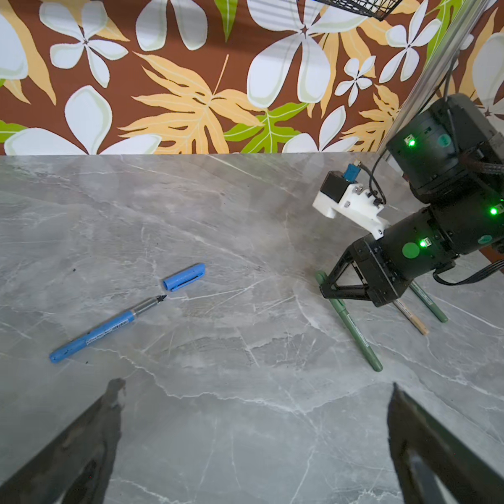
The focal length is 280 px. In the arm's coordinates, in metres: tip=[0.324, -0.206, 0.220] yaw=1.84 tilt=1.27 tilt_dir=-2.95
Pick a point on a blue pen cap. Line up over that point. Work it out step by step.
Blue pen cap: pixel (189, 275)
Going straight down, the gripper lands at: (190, 495)
Error right in the image: about -0.034 m
Error up in the image: about 0.202 m
Image right, in the arm's axes = (cos(yaw), sin(yaw)) = (cos(1.84), sin(1.84)) = (-0.266, 0.964)
Image up, in the arm's axes = (-sin(yaw), cos(yaw)) = (-0.964, -0.266)
Move = error right * image right + error up * image up = -0.034 * (-0.266, 0.964) + 0.202 * (-0.964, -0.266) = (-0.186, -0.087) m
New position = tip + move = (0.324, -0.206) + (-0.186, -0.087) = (0.138, -0.293) m
Distance to move = sqrt((-0.186)^2 + (-0.087)^2) = 0.205 m
Lined up before the move (within 0.02 m)? 0.205 >= 0.02, so no
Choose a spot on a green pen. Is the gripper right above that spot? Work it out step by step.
Green pen: pixel (337, 303)
Going straight down, the gripper lands at: (190, 495)
Error right in the image: about 0.171 m
Error up in the image: about 0.198 m
Image right, in the arm's axes = (cos(yaw), sin(yaw)) = (cos(1.84), sin(1.84)) = (-0.266, 0.964)
Image up, in the arm's axes = (-sin(yaw), cos(yaw)) = (-0.964, -0.266)
Move = error right * image right + error up * image up = 0.171 * (-0.266, 0.964) + 0.198 * (-0.964, -0.266) = (-0.236, 0.112) m
New position = tip + move = (0.324, -0.206) + (-0.236, 0.112) = (0.088, -0.094) m
Distance to move = sqrt((-0.236)^2 + 0.112^2) = 0.261 m
Lined up (within 0.02 m)? 0.261 >= 0.02, so no
